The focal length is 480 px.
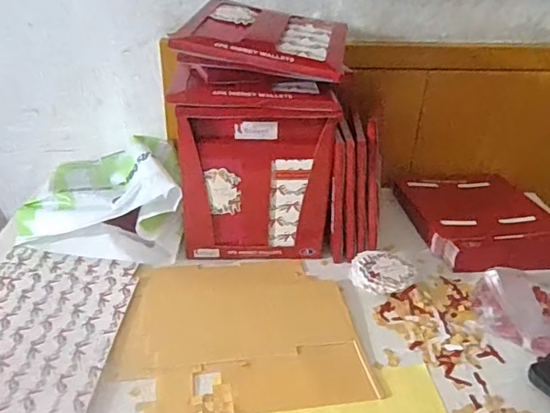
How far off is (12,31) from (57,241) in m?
0.404

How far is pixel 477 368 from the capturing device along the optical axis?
0.565 meters

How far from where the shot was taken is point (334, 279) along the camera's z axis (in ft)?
2.273

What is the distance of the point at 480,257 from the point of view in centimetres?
70.0

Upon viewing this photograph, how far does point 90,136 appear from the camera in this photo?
2.961ft

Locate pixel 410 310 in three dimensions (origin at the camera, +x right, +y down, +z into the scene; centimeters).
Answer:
(17.8, 13.6, 64.0)

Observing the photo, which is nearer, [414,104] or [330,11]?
[330,11]

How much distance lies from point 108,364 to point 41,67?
57.3 cm

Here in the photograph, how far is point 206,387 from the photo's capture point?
524 mm

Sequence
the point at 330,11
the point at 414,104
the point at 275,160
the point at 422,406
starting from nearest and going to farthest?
the point at 422,406 → the point at 275,160 → the point at 330,11 → the point at 414,104

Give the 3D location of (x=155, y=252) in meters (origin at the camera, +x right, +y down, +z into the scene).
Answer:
(-0.170, 0.066, 0.684)

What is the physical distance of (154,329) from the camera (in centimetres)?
58.2

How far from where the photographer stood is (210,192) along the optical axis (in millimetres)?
655

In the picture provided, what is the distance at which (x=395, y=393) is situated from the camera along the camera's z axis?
53.1 cm

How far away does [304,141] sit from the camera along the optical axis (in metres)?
0.635

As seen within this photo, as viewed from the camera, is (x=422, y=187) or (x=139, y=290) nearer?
(x=139, y=290)

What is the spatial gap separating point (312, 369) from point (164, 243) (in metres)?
0.270

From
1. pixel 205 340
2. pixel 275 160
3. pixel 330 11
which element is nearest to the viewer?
pixel 205 340

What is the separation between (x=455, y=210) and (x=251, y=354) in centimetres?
46.0

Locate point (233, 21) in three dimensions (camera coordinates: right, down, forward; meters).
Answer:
(-0.052, -0.232, 0.607)

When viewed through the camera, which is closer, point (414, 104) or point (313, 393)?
point (313, 393)

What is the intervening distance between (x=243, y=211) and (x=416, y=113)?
43.3cm

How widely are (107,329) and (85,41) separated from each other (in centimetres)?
51.4
